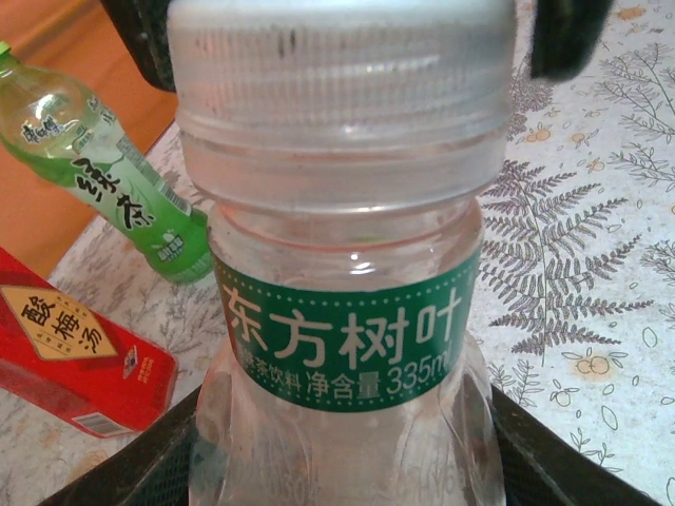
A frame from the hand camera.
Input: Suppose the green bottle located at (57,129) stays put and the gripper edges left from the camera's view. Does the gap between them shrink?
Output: Yes.
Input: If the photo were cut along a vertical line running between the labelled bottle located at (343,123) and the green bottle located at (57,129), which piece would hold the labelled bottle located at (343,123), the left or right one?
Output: Right.
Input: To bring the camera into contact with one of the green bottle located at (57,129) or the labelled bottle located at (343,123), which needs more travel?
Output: The green bottle.
